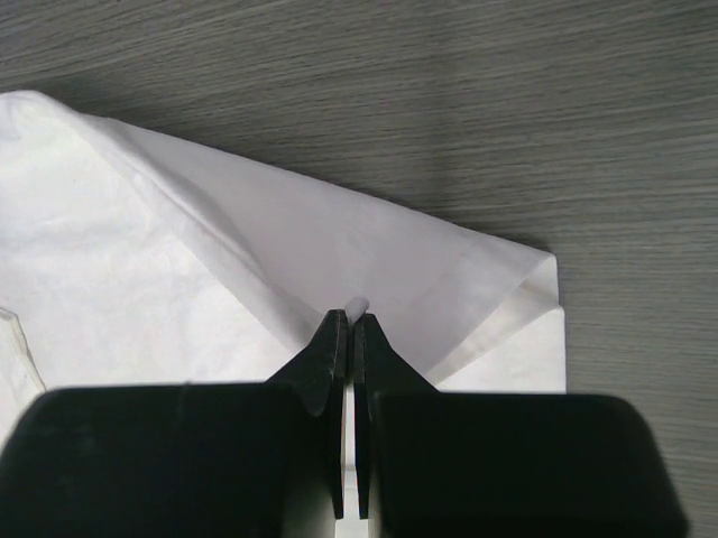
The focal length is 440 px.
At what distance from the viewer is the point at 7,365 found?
0.345 meters

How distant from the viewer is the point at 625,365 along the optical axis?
0.195 meters

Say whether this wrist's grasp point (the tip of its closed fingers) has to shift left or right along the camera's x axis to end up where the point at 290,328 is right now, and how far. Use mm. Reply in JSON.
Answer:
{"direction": "left", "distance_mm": 34}

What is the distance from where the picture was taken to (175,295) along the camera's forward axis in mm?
266

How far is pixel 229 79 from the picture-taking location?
0.216m

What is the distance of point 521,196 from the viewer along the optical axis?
0.620 feet

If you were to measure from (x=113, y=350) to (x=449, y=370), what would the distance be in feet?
0.753

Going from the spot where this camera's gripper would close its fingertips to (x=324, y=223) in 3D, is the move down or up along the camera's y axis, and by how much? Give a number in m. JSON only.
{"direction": "up", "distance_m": 0.040}

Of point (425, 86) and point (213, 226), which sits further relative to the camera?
point (213, 226)

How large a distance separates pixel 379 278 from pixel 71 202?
0.671ft

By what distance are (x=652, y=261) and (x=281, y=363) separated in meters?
0.193

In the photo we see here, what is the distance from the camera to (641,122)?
168 millimetres

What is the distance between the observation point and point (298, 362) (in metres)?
0.096

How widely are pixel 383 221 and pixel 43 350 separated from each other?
0.943ft

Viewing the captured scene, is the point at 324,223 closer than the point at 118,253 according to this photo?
Yes

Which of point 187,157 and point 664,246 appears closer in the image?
point 664,246

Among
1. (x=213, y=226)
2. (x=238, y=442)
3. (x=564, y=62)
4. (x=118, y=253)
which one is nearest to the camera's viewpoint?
(x=238, y=442)

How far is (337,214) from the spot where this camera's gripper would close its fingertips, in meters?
0.076

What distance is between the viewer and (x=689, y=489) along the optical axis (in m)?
0.202

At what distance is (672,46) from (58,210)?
13.06 inches

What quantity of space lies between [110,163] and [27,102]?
6.3 cm

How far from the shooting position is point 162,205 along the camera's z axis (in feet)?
0.764

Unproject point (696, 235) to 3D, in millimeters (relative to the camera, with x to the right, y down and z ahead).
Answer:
(133, -13, 172)

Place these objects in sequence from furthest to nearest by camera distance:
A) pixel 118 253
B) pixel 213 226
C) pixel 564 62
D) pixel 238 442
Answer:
pixel 118 253, pixel 213 226, pixel 564 62, pixel 238 442

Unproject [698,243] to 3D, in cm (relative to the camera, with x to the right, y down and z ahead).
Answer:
(13.4, -1.0, 17.3)

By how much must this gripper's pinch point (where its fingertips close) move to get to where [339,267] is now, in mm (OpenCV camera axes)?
(-8, -19, 66)

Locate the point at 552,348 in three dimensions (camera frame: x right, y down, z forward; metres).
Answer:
(0.089, 0.037, 0.202)
